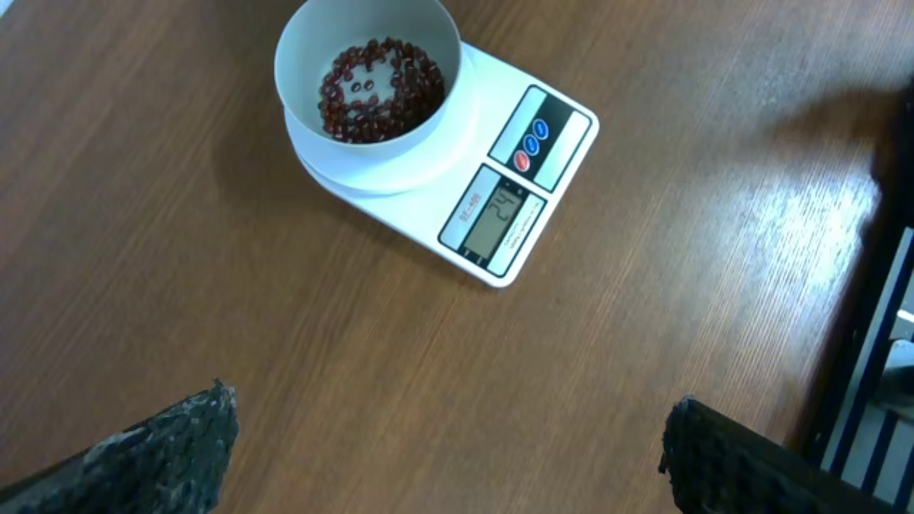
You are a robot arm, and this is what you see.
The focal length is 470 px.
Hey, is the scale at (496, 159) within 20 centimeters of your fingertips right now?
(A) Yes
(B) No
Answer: (B) No
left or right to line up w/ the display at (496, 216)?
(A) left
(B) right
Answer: (B) right
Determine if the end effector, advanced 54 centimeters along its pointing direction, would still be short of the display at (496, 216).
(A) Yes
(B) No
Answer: (B) No
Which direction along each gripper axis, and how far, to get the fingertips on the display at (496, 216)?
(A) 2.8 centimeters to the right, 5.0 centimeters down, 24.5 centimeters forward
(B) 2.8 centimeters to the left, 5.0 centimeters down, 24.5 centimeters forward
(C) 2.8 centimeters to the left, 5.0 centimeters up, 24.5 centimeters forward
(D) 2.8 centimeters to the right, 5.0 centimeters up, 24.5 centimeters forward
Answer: (A) 2.8 centimeters to the right, 5.0 centimeters down, 24.5 centimeters forward
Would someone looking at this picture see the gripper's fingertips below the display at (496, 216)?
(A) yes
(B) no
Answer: (A) yes
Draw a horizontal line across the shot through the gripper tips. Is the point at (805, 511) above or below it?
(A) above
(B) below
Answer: (B) below
